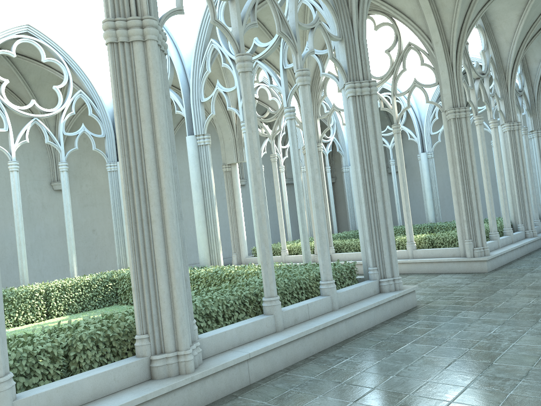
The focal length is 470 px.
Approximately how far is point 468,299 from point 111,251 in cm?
1375

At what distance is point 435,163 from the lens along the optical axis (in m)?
25.3

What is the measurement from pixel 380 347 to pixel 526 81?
50.7 ft

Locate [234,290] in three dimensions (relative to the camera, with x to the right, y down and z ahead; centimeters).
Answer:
(-51, 123, 665)

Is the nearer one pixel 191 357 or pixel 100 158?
pixel 191 357

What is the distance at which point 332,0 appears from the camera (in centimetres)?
831

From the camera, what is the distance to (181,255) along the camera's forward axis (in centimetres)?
504

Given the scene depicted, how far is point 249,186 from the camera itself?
10.5m

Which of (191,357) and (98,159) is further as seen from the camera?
(98,159)

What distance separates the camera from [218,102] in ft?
55.6

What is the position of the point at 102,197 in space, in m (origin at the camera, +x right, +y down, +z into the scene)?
(-6.46, -0.23, 18.27)

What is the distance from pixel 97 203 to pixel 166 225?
14298mm

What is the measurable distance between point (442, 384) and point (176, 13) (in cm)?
507

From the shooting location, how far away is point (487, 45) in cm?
1460

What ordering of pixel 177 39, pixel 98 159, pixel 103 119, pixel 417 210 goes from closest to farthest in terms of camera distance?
pixel 177 39 < pixel 103 119 < pixel 98 159 < pixel 417 210

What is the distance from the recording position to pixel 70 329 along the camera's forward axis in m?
5.21

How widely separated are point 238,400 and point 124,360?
1.22 meters

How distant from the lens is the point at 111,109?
576 inches

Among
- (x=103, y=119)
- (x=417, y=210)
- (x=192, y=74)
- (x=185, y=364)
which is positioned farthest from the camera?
(x=417, y=210)

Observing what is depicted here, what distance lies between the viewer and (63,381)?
424 centimetres

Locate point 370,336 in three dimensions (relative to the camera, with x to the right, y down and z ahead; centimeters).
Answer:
(142, 191, 677)

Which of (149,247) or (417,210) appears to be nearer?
(149,247)

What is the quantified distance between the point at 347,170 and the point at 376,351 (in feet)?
58.4
